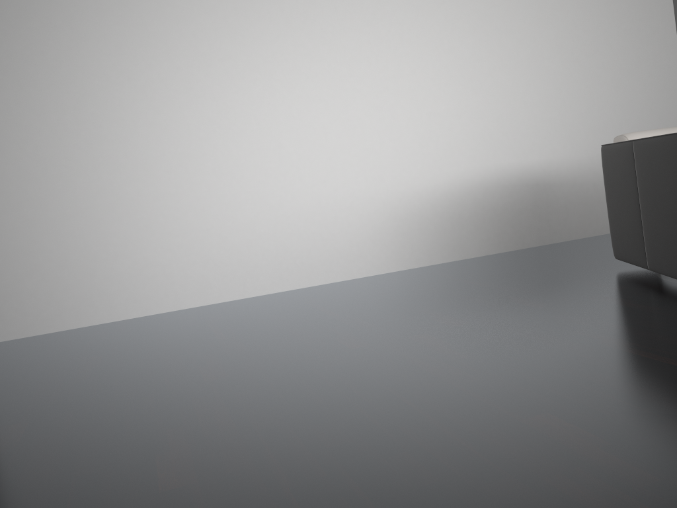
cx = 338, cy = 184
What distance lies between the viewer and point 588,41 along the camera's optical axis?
4490mm

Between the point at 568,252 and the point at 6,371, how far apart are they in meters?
3.22

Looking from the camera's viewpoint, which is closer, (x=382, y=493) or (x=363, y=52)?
(x=382, y=493)

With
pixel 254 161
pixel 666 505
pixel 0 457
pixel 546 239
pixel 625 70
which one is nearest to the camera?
pixel 666 505

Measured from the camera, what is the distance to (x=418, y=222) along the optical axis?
3928 mm

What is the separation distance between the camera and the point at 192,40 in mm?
3471

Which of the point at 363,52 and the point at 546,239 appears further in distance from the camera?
the point at 546,239

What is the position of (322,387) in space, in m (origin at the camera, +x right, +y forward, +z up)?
(-0.05, 1.78, -0.62)

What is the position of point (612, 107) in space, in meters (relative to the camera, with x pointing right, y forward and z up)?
(2.14, 4.55, 0.60)

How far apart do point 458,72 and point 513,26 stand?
0.60 m

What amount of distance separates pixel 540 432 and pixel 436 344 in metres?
0.79

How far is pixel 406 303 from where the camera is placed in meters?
2.84

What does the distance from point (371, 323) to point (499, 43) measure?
2563 millimetres

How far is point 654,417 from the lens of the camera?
52.0 inches

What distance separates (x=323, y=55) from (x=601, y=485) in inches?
121

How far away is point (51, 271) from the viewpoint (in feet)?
10.4

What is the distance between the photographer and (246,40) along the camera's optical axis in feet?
11.8

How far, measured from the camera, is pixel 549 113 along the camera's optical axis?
171 inches

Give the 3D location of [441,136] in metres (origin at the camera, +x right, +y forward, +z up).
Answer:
(0.71, 4.02, 0.33)

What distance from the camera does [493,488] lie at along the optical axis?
1107 millimetres

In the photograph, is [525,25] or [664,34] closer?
[525,25]

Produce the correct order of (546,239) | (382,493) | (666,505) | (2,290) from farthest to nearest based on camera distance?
(546,239) > (2,290) > (382,493) > (666,505)

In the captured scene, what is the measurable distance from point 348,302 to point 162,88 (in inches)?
64.6
